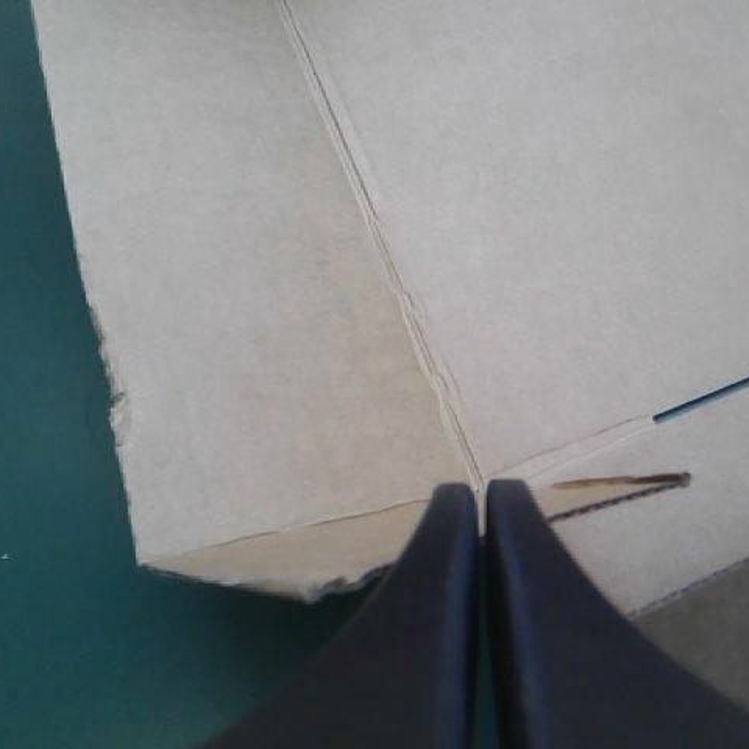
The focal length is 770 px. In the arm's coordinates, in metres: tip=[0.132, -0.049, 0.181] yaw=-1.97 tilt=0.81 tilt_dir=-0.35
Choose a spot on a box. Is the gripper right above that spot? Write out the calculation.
Box: pixel (609, 250)
Where the gripper would land: (503, 618)
Gap right in the image ≈ 0.044 m
Gap up in the image ≈ 0.124 m
Image right, in the arm's axes = (cos(yaw), sin(yaw)) = (cos(-1.97), sin(-1.97)) = (-0.389, -0.921)
Image up, in the arm's axes = (-sin(yaw), cos(yaw)) = (0.921, -0.389)
Move = gap right × image right + gap up × image up = 0.044 × (-0.389, -0.921) + 0.124 × (0.921, -0.389) = (0.097, -0.089) m
New position = tip + move = (0.132, -0.049) + (0.097, -0.089) = (0.229, -0.138) m
Length of the move = √(0.097² + (-0.089)²) = 0.132 m
Lined up (within 0.02 m)? 0.132 ≥ 0.02, so no
